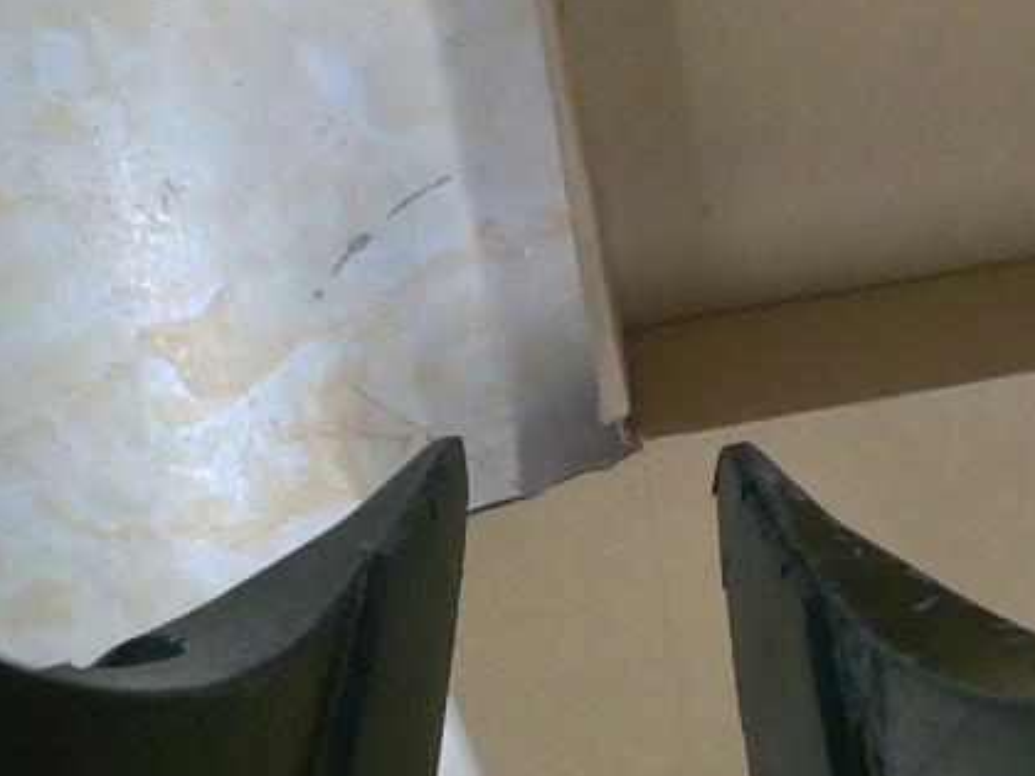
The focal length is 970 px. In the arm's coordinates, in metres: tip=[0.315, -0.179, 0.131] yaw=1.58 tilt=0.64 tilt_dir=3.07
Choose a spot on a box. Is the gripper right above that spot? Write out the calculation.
Box: at (964, 60)
Spot straight below the gripper: (584, 316)
Gap right in the picture: about 0.100 m
Gap up in the picture: about 0.066 m
Picture right, in the arm's axes = (cos(yaw), sin(yaw)) = (cos(1.58), sin(1.58)) = (-0.009, 1.000)
Picture up, in the arm's axes = (-sin(yaw), cos(yaw)) = (-1.000, -0.009)
Move = gap right * picture right + gap up * picture up = 0.100 * (-0.009, 1.000) + 0.066 * (-1.000, -0.009) = (-0.067, 0.099) m
Target = tip + move = (0.315, -0.179) + (-0.067, 0.099) = (0.248, -0.080) m
Length of the move = sqrt((-0.067)^2 + 0.099^2) = 0.120 m
Lined up (within 0.02 m)? 0.120 >= 0.02, so no
